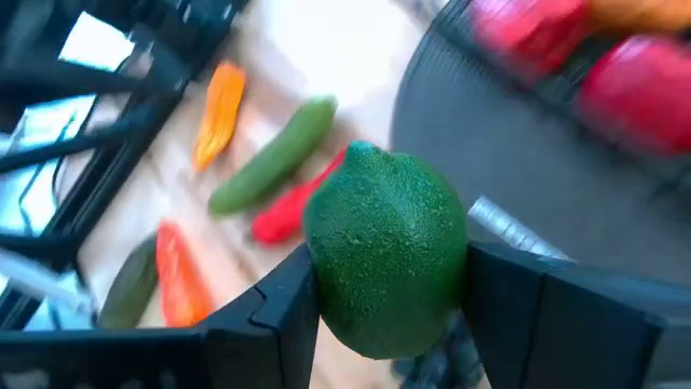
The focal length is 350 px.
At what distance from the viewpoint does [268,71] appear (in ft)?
1.34

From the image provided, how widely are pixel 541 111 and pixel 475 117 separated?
0.157 ft

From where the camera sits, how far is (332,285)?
8.9cm

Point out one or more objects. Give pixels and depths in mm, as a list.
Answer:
- green lime (388, 265): 85 mm

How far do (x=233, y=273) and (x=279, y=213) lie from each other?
0.341 ft

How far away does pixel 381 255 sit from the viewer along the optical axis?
85 millimetres

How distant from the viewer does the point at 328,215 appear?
3.59 inches

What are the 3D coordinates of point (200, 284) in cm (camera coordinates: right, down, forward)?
(-16.7, 9.7, 38.0)

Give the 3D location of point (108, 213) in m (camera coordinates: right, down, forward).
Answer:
(-0.355, 0.026, 0.503)

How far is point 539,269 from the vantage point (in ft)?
0.22

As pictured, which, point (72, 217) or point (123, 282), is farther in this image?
point (72, 217)

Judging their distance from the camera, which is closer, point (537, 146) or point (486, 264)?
point (486, 264)

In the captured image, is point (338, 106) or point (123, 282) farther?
point (123, 282)

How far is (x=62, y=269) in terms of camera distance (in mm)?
507

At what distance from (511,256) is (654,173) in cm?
21.7

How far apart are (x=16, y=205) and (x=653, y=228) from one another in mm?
905

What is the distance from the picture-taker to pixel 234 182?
13.58 inches

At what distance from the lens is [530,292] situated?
2.63 inches
